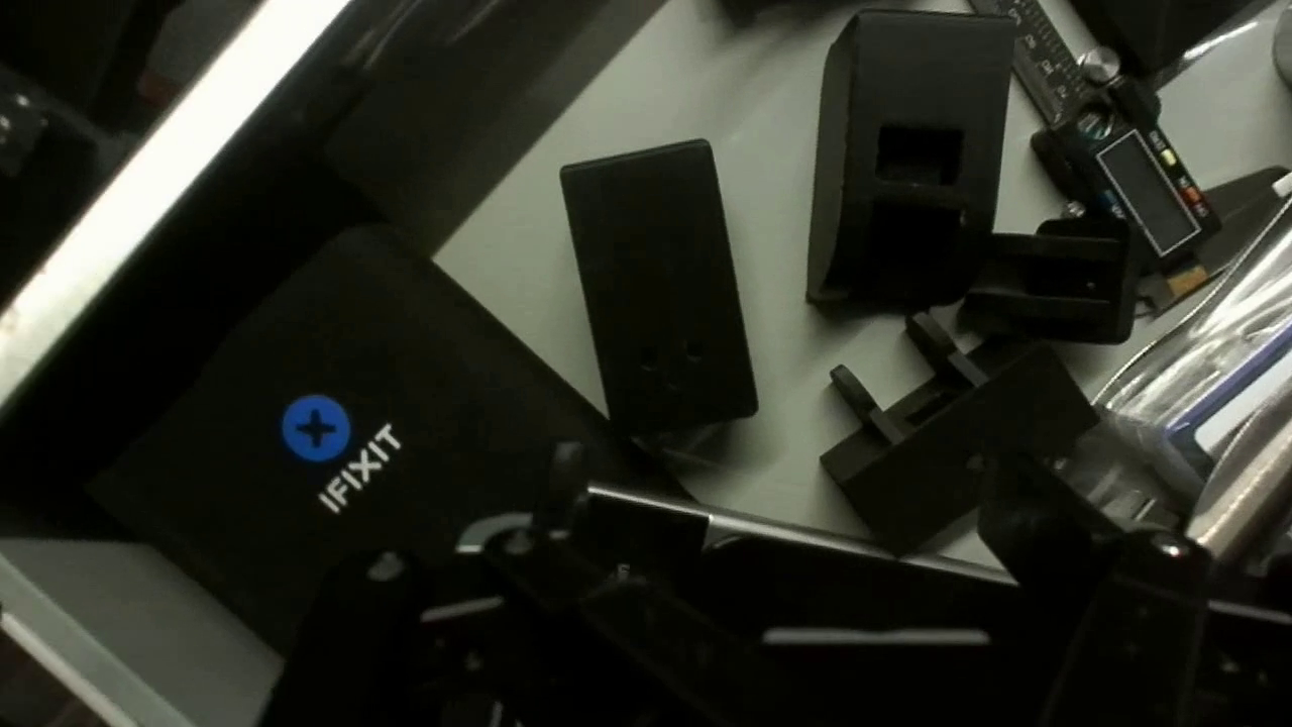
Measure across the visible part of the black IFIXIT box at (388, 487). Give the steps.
Real size ≈ 12.8 cm
Edges: (259, 633), (520, 341)
Size in the image = √((520 - 259)² + (633 - 341)²) = 392 px
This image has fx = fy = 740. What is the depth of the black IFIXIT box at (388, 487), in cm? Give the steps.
Depth = focal length × real size / size in the image = 740 × 12.8 / 392 = 24.2 cm
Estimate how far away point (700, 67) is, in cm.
24.9
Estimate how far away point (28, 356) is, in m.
0.195
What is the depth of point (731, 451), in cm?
26.7
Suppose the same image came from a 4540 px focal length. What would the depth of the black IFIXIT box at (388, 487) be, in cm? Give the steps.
Depth = focal length × real size / size in the image = 4540 × 12.8 / 392 = 148.2 cm
